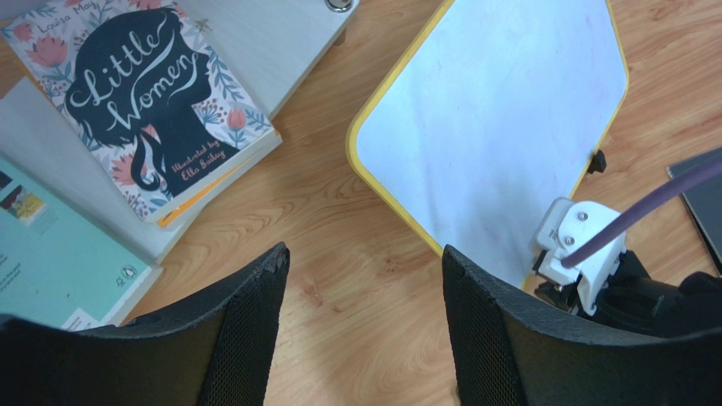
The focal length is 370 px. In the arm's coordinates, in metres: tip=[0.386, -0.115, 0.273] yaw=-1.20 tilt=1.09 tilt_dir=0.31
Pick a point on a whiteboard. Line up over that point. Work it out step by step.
Whiteboard: pixel (477, 130)
Where the gripper would land: (339, 272)
Error right in the picture ≈ 0.108 m
Error up in the picture ≈ 0.115 m
Picture right, in the arm's axes = (cos(yaw), sin(yaw)) = (cos(-1.20), sin(-1.20)) = (0.362, -0.932)
Picture up, in the arm's axes = (-sin(yaw), cos(yaw)) = (0.932, 0.362)
Move = error right × picture right + error up × picture up = 0.108 × (0.362, -0.932) + 0.115 × (0.932, 0.362) = (0.146, -0.059) m
New position = tip + move = (0.386, -0.115) + (0.146, -0.059) = (0.532, -0.174) m
Length of the move = √(0.146² + (-0.059)²) = 0.157 m
Lined up to begin with (within 0.02 m)? 0.157 ≥ 0.02, so no
